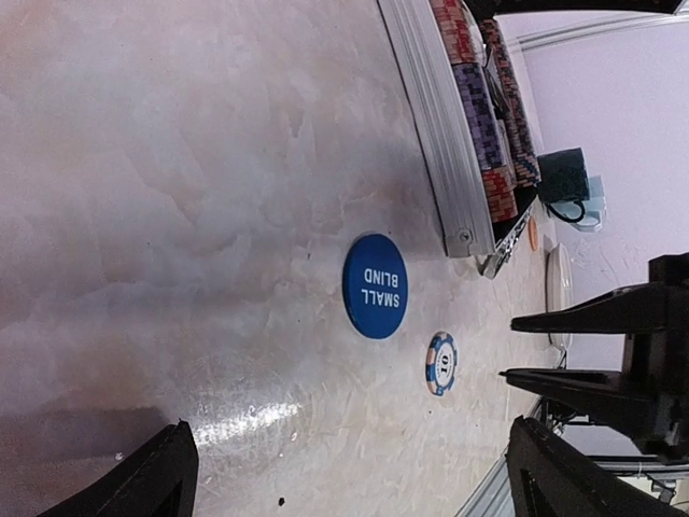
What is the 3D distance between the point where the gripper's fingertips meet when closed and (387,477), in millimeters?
104

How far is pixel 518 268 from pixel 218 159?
0.377 m

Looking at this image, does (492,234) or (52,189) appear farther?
(492,234)

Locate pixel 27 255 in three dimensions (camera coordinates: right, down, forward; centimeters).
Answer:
(-7.6, -0.1, 6.9)

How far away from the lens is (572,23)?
659mm

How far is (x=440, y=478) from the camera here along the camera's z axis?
0.736 ft

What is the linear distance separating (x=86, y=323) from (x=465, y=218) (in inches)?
8.15

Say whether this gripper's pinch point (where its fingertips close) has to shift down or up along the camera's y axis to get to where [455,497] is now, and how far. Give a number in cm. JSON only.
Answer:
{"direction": "down", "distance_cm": 13.3}

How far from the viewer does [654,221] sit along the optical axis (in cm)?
61.2

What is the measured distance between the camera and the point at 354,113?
17.6 cm

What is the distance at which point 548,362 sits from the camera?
557mm

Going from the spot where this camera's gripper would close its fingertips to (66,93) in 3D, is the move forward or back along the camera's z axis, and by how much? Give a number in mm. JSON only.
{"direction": "back", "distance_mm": 19}

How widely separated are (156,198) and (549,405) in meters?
0.614

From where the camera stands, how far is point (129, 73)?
9.0 centimetres

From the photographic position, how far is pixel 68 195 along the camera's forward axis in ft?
0.255

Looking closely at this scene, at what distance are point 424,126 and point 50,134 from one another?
0.656ft

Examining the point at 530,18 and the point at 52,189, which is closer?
the point at 52,189

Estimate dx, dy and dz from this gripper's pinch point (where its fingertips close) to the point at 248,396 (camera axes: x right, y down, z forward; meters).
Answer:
(-0.033, -0.005, 0.023)

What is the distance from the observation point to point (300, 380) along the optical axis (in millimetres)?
137

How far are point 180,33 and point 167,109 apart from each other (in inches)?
1.16

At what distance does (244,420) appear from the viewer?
4.53 inches

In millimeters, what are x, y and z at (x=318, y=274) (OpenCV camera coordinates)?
(-11, 6, 149)

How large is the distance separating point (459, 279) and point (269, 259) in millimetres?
168

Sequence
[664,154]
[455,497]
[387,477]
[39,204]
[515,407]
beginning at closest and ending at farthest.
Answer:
1. [39,204]
2. [387,477]
3. [455,497]
4. [515,407]
5. [664,154]

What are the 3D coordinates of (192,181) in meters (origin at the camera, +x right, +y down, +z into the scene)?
(-0.047, -0.024, 0.108)

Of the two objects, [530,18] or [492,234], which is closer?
[492,234]

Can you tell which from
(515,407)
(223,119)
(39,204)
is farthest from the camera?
(515,407)
